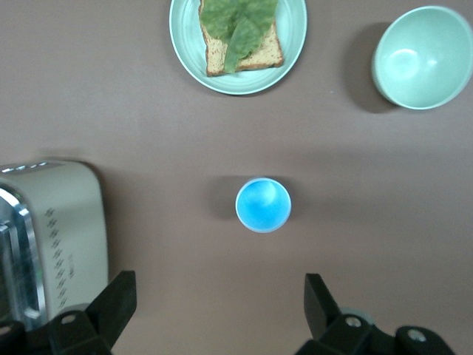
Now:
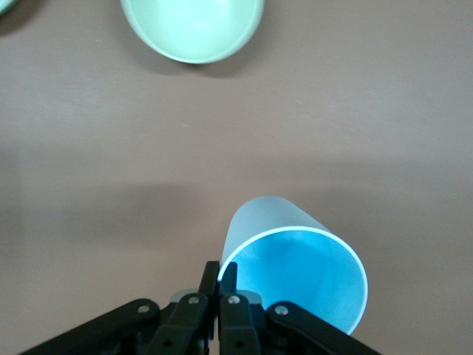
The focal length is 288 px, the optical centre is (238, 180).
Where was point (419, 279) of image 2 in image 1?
out of view
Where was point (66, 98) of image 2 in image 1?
[305, 133]
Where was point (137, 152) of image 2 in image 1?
[352, 171]
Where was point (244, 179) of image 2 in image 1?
[428, 188]
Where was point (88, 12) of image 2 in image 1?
[325, 72]
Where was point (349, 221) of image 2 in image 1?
out of view
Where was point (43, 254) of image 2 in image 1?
[279, 246]
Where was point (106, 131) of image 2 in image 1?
[331, 156]
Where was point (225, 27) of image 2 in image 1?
[430, 78]
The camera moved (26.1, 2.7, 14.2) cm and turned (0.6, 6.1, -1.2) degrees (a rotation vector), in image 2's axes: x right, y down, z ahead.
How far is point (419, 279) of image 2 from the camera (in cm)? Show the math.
Same point in image 1: out of view, so can't triangulate
Depth by eye ≈ 42.1 cm
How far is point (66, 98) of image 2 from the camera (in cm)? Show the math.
Same point in image 1: (305, 133)
Lens distortion: small
Without the rotation = (305, 133) rotated by (-0.6, -6.1, 1.2) degrees = (274, 138)
Disparity in x = 274 − 66 = 208 px
Pixels from centre = 274 − 238 = 36 px
Depth = (focal length × move right − pixels from centre × move ahead) ÷ disparity = (288 × 26.1 − 36 × 14.2) ÷ 208 = (7516.8 − 511.2) ÷ 208 = 7005.6 ÷ 208 = 33.7 cm
